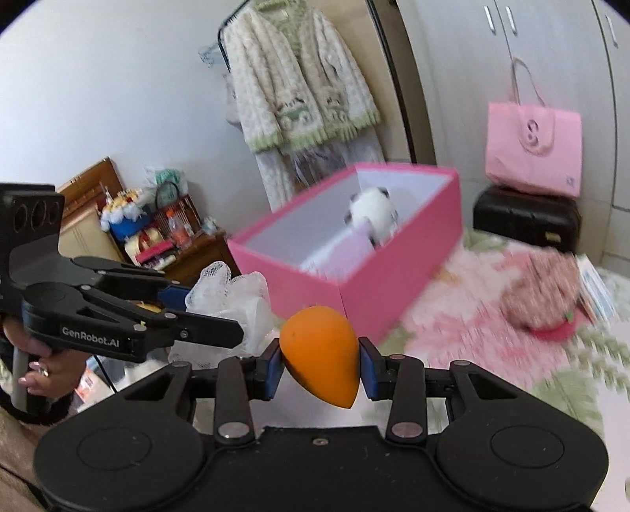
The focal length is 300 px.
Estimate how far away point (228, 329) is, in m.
0.170
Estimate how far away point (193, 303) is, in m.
0.196
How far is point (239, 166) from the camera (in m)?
1.526
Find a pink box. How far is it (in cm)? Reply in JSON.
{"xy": [381, 288], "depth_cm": 29.0}
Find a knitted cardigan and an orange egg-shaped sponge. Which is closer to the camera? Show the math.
Knitted cardigan: at (302, 93), depth ≈ 91.4 cm
Orange egg-shaped sponge: at (318, 338), depth ≈ 12.4 cm
Comparison: 12.4 < 91.4
Closer: orange egg-shaped sponge
